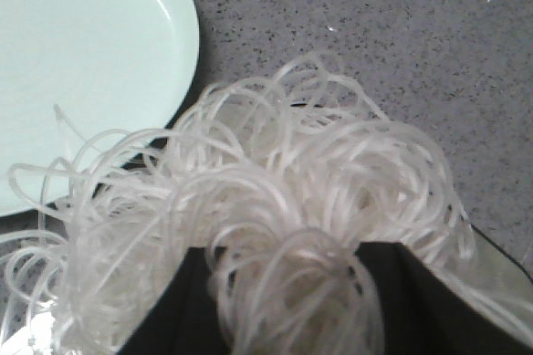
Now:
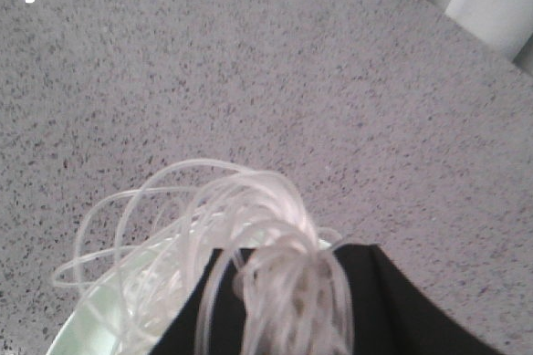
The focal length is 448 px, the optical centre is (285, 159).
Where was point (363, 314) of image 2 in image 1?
on the gripper
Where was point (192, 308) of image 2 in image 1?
on the gripper
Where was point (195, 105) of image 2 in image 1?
out of view
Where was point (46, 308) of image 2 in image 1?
out of view
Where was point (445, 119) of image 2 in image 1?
out of view
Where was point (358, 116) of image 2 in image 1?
out of view
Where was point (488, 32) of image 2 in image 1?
out of view
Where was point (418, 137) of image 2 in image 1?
out of view
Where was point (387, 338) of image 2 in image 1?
on the gripper
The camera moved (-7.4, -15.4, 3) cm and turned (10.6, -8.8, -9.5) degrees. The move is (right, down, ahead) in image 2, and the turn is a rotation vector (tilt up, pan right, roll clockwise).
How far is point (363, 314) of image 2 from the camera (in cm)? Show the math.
In image 1: it moves with the camera, so can't triangulate
Estimated depth ≈ 9.2 cm
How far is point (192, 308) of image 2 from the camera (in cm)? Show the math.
In image 1: it moves with the camera, so can't triangulate
Estimated depth ≈ 8.8 cm
